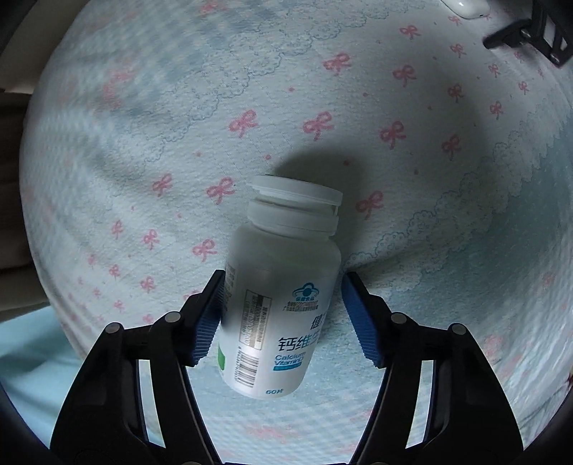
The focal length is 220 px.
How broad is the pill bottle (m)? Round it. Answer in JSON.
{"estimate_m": 0.04}
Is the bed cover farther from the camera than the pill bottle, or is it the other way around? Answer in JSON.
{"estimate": "bed cover"}
